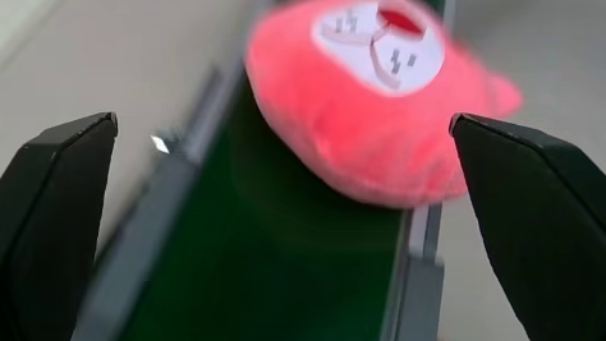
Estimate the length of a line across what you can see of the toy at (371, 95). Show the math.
Actual span ~ 6.9 cm
Endpoints: (307, 167), (439, 22)
Span in the image = sqrt((439 - 307)**2 + (167 - 22)**2) = 196 px
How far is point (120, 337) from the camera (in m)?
0.15
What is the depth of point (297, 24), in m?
0.18
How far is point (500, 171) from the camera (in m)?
0.09
